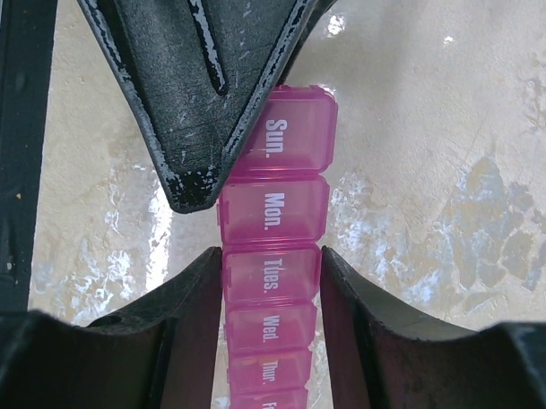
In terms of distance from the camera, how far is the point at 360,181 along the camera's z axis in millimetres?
214

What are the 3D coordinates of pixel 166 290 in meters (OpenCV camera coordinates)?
(-0.029, 0.024, 0.096)

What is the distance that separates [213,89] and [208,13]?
0.018 m

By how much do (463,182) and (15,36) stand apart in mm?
277

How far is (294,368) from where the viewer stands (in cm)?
15.4

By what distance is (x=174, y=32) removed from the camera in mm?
89

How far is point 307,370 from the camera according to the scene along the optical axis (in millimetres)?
156

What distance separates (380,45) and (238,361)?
0.627 ft

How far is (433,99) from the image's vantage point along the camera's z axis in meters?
0.214

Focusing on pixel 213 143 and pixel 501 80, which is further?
pixel 501 80

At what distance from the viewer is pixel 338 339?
3.95 inches

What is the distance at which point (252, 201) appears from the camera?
0.130 meters

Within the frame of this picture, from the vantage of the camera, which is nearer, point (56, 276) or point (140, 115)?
point (140, 115)

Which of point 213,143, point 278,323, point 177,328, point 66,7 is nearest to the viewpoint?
point 177,328

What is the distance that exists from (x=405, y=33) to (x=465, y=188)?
0.101 m

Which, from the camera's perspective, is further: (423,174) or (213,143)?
(423,174)

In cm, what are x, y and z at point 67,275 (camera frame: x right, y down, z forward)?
(-12.3, 4.2, 20.9)

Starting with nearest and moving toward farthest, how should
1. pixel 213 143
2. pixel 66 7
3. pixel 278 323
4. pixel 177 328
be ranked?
pixel 177 328
pixel 213 143
pixel 278 323
pixel 66 7

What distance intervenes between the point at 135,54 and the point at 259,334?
11.2 cm

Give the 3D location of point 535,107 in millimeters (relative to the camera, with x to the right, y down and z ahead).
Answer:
(163, -60, 217)

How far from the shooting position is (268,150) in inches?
4.93

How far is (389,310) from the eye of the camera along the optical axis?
0.264 feet

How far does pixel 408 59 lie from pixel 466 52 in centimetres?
3.7
